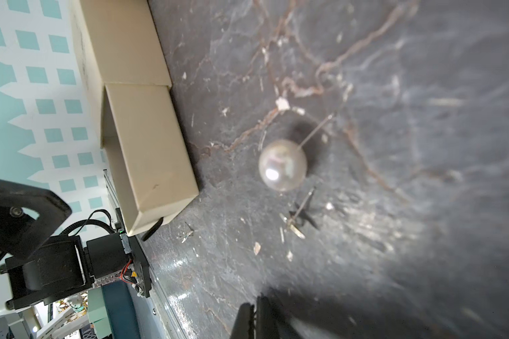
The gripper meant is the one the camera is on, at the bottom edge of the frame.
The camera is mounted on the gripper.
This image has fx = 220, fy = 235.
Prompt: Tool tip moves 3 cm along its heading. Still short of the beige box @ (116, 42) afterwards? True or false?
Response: True.

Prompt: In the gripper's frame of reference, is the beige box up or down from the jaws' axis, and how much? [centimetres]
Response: 10.2 cm up.

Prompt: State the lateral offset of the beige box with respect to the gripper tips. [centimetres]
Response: 7.3 cm left.

